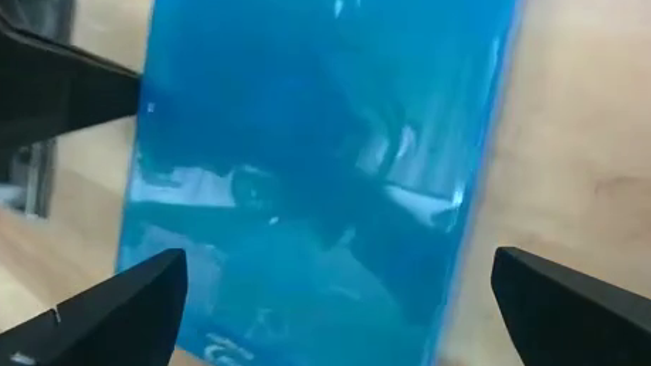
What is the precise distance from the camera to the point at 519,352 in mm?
99

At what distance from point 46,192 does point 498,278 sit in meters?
0.233

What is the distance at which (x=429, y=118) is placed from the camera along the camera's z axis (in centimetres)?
12.8

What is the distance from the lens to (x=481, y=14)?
12.1 cm

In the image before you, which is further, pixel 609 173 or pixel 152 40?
pixel 152 40

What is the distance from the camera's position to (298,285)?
5.93 inches

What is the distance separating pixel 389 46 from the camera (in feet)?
0.440

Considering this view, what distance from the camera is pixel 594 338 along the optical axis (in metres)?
0.078

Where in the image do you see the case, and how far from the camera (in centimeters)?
(325,185), 14.5 centimeters

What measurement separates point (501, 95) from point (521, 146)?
0.047 ft

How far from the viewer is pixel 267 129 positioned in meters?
0.157

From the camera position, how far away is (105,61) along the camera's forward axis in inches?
7.00

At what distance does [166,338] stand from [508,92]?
10.0 centimetres

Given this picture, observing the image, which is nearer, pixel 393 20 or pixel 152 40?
pixel 393 20

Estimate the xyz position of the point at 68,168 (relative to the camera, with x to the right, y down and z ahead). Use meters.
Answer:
(-0.132, -0.008, 0.232)

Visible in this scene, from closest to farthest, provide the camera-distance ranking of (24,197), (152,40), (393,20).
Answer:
(393,20), (152,40), (24,197)

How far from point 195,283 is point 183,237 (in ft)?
0.060

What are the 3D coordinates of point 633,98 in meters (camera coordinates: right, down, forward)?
(0.069, -0.019, 0.106)
